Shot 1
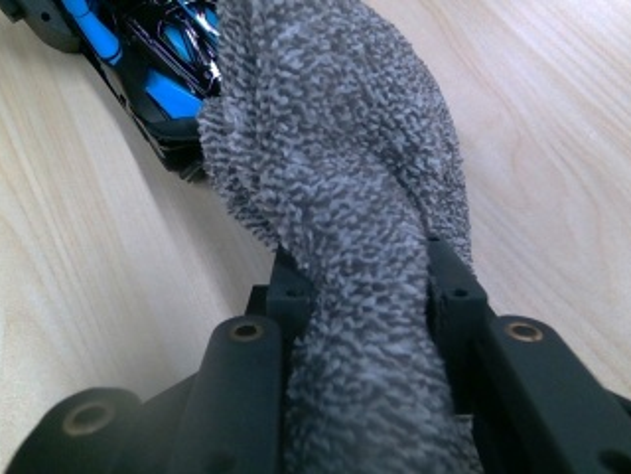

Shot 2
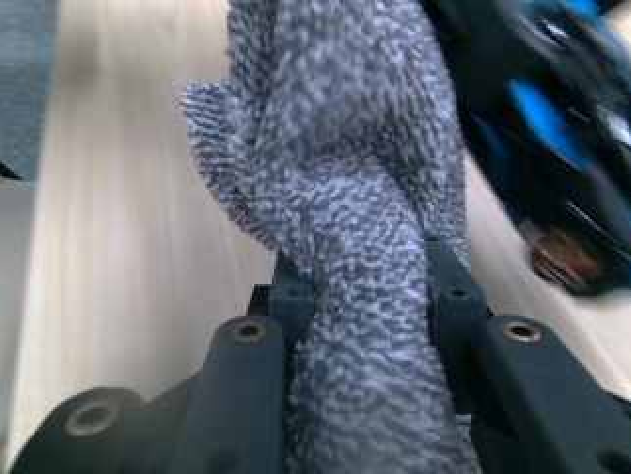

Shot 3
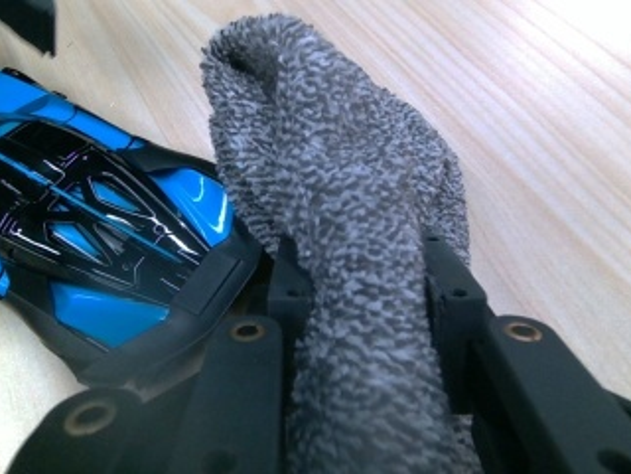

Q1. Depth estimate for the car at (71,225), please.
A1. about 12.6 centimetres

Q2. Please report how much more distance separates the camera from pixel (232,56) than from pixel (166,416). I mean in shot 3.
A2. about 4.2 centimetres

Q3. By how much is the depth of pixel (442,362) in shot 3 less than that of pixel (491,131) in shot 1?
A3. 8.8 centimetres

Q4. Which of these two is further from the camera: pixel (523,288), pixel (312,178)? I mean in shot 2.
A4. pixel (523,288)

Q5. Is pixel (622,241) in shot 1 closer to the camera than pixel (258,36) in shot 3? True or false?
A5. false

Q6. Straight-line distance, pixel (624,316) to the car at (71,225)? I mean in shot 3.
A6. about 16.8 centimetres

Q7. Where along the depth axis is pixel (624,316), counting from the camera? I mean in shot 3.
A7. about 12.9 centimetres

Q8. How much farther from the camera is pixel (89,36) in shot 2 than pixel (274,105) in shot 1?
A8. 18.4 centimetres

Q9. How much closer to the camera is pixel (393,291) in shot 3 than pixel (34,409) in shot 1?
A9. 4.4 centimetres

